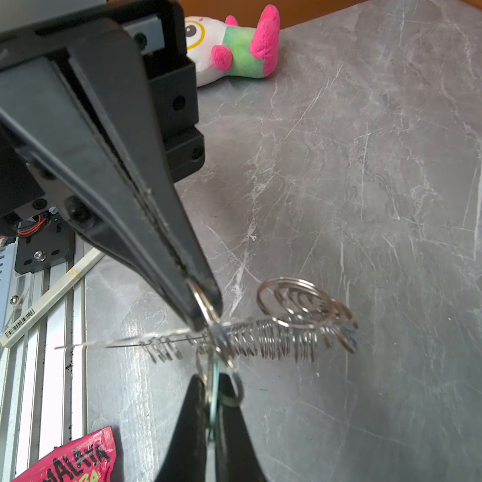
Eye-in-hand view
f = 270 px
**Question:** Is the toy at x=229, y=49 located on the left relative to the gripper in this image?
**Answer:** No

**Question:** If the hand keeps moving straight where it points, how far until the fingertips are level with the toy at x=229, y=49?
**Answer:** Approx. 0.424 metres

**Question:** In the wrist camera, up or down from the end effector centerline, how far is the toy at x=229, y=49?
**Answer:** Up: 0.141 metres

